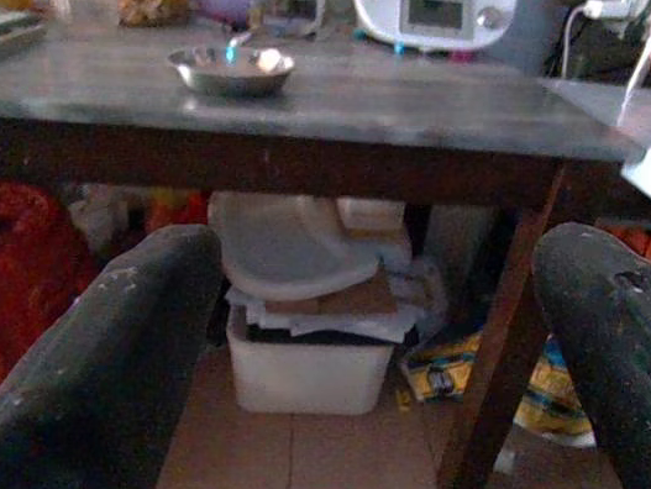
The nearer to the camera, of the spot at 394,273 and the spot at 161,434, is the spot at 161,434.
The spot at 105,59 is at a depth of 601 millimeters.
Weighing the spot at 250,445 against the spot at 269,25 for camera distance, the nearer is the spot at 269,25.
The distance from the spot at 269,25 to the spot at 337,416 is 770 millimeters.
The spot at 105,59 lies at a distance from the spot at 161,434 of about 630 millimeters.
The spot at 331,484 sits 929 millimeters from the camera.
